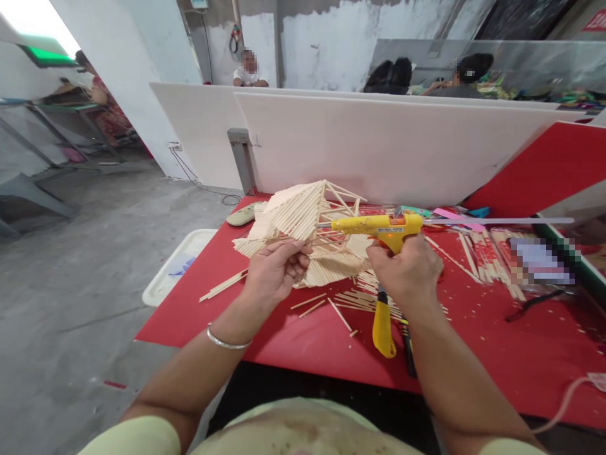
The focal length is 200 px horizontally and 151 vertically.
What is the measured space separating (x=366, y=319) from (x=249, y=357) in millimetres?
243

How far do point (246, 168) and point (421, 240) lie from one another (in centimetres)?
58.0

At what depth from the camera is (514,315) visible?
1.472ft

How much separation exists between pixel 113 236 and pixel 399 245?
1.98m

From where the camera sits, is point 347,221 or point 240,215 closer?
point 347,221

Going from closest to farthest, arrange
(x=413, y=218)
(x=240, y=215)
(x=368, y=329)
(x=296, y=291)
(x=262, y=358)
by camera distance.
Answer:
(x=413, y=218), (x=262, y=358), (x=368, y=329), (x=296, y=291), (x=240, y=215)

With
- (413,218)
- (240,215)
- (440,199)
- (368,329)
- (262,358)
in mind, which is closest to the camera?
(413,218)

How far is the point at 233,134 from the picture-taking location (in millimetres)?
538

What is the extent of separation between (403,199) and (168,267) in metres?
1.04

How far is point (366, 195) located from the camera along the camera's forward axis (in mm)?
692

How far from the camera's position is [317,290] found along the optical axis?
18.18 inches

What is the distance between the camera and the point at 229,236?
22.01 inches

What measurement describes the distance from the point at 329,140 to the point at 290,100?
14.4 cm

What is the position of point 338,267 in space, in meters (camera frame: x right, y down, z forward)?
(0.062, 0.094, 0.353)

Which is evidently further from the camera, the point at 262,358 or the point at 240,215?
the point at 240,215

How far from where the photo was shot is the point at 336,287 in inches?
18.38

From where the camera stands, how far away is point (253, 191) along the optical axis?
0.73 m

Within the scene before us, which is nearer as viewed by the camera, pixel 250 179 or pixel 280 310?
pixel 280 310

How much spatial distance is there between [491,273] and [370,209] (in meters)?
0.38

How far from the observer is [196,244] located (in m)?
0.99

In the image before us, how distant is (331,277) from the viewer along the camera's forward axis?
1.120 feet

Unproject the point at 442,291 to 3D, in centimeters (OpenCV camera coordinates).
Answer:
(32.8, 20.2, 48.2)

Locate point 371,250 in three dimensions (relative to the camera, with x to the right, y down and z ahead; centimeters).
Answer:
(9.1, 4.1, 26.8)
